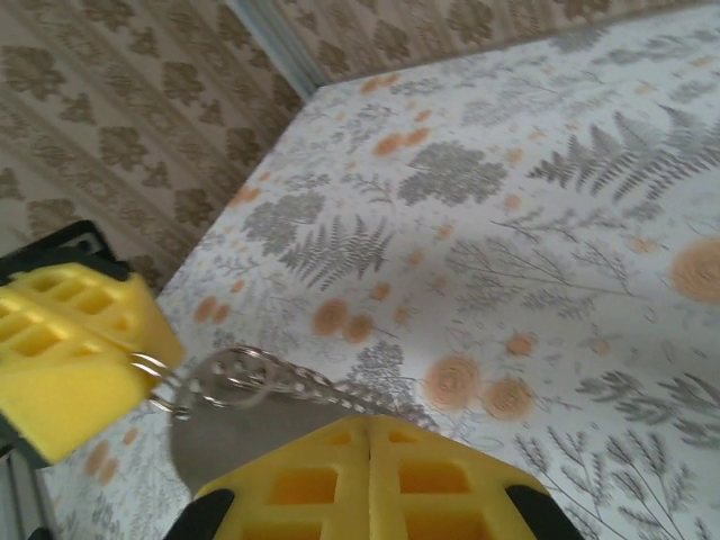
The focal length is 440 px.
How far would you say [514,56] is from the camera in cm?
49.7

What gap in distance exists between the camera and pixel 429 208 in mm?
427

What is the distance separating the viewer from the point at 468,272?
35.4 centimetres

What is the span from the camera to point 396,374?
1.103 ft

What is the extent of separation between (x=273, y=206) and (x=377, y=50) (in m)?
0.31

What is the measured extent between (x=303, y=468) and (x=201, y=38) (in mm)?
795

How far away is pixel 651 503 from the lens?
210 millimetres

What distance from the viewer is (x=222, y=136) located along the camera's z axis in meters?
0.76

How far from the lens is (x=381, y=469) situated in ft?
0.22

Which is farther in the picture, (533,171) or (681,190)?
(533,171)

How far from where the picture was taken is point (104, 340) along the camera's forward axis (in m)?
0.12

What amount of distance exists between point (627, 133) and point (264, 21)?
636mm

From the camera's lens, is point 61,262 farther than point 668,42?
No

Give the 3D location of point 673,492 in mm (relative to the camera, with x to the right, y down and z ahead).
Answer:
(149, 107, 208)

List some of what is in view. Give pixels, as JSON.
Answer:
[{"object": "small rings", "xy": [242, 372]}]

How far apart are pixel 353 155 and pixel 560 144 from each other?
0.27m

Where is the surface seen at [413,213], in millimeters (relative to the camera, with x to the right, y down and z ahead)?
(50, -56, 435)

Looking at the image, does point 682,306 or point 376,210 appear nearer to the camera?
point 682,306
